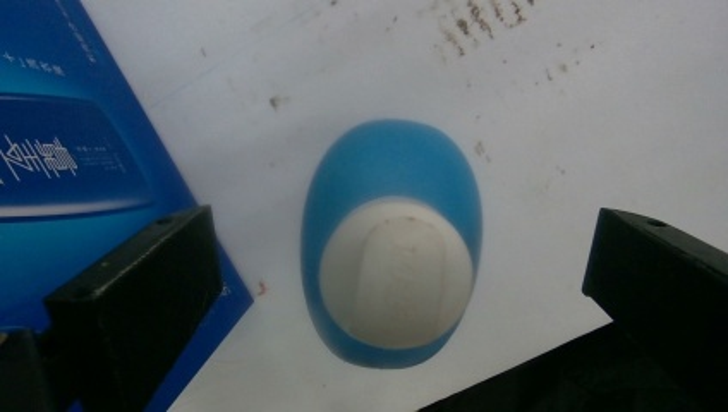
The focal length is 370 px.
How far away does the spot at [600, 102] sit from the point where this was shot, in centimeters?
around 24.7 centimeters
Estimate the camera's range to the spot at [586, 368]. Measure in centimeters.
around 38.0 centimeters
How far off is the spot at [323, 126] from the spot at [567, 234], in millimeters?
around 188 millimeters
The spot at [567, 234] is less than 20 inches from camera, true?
yes
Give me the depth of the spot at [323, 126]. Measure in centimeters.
around 25.5 centimeters
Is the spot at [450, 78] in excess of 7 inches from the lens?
yes
